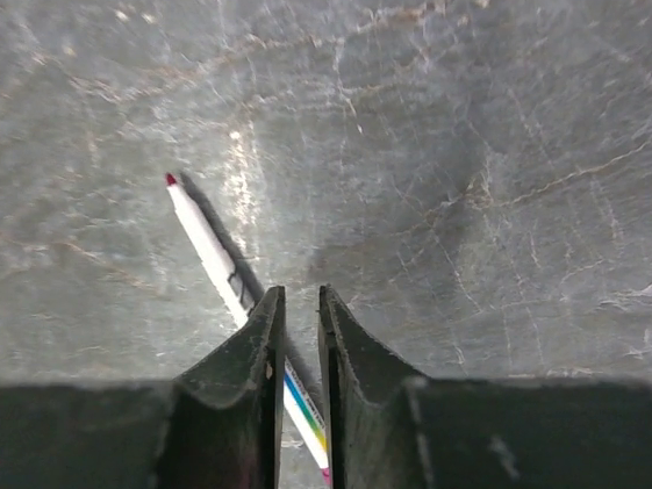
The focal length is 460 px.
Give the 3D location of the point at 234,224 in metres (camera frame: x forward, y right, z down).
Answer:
(0.168, -0.034, -0.007)

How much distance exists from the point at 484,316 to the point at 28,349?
0.652ft

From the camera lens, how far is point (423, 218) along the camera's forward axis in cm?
15.4

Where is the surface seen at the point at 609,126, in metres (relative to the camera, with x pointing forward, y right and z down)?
(0.137, 0.084, -0.035)

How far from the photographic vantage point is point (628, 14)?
129mm

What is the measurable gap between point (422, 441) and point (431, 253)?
12.5cm

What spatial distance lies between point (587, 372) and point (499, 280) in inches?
1.75

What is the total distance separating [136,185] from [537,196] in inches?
5.60

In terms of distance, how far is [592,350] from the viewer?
0.510 ft

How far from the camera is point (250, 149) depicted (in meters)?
0.159

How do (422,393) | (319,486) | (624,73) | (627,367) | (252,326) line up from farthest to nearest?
(319,486), (627,367), (624,73), (252,326), (422,393)

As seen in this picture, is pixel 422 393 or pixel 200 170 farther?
pixel 200 170

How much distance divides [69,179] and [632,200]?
20.0 cm

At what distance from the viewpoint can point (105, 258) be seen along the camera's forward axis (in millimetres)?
183

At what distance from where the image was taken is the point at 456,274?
0.157 m

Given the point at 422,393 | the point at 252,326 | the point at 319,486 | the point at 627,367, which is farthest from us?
the point at 319,486

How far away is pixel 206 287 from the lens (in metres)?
0.177

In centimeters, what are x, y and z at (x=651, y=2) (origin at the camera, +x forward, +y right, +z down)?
(12.8, 9.0, -6.7)

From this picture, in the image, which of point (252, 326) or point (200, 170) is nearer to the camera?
point (252, 326)

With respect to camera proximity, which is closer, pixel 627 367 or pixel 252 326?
pixel 252 326

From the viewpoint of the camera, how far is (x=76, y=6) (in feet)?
0.517

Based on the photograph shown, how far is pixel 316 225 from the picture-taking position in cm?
16.2

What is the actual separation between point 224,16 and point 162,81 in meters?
0.032
